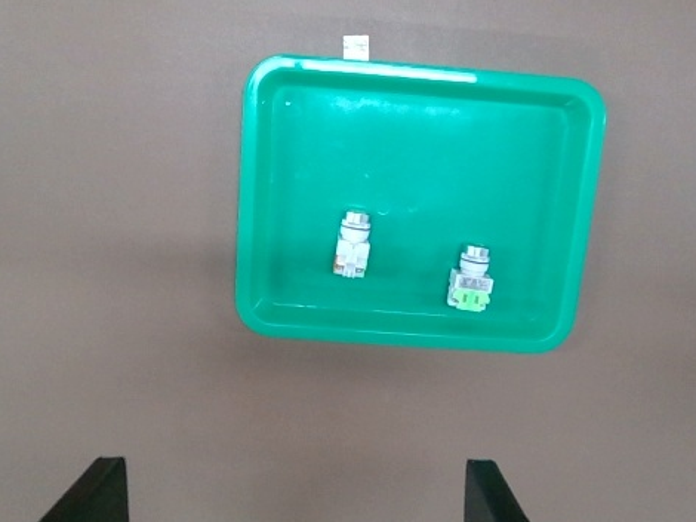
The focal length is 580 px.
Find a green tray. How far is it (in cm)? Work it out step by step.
Location: (456, 159)
Edge pixels: (240, 193), (590, 217)
Apparent span = √((590 - 240)² + (217 - 193)²) = 351 px
True span ≈ 33.0 cm
Distance from the camera = focal length × true span / apparent span = 580 × 33.0 / 351 = 54.5 cm
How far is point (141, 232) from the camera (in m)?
0.566
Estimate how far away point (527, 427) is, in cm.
61.5
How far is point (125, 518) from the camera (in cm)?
14.9
